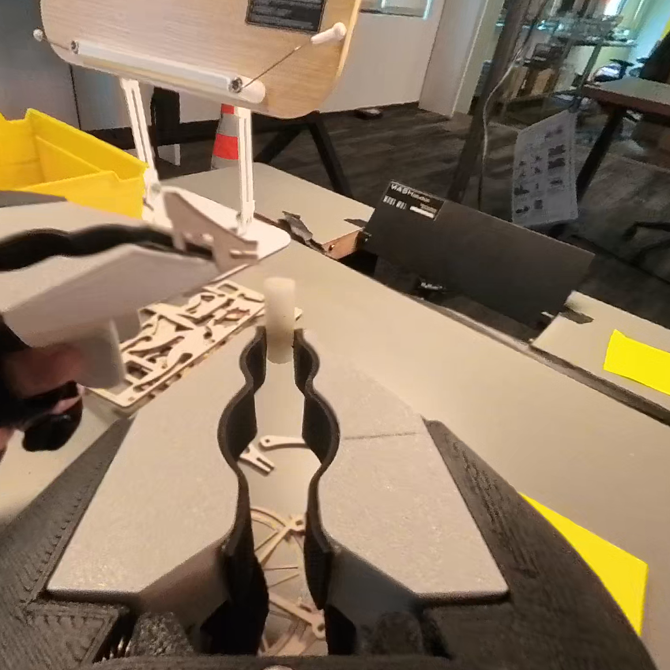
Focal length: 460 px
Is it the case that the punched-out wooden sheet at pixel (183, 335) lies farther from the camera than the surface at (373, 335)?
(A) Yes
(B) No

B

Depth of the white stand at pixel (246, 166) minus depth of the grey desk at pixel (477, 407)?
(A) 9.5 in
(B) 4.7 in
(C) 19.3 in

B

I'm wondering how far the white stand at pixel (246, 166) is from the grey desk at pixel (477, 407).
(A) 13.0 in
(B) 18.3 in

A

Along the viewing direction, how far away is the yellow note at pixel (653, 367)?
(A) 9.9 in
(B) 2.8 in
(C) 5.3 in
(D) 18.5 in

D

Which has the larger depth value, the surface at (319, 409) or the pale round peg at pixel (279, 308)?
(A) the pale round peg at pixel (279, 308)
(B) the surface at (319, 409)

A

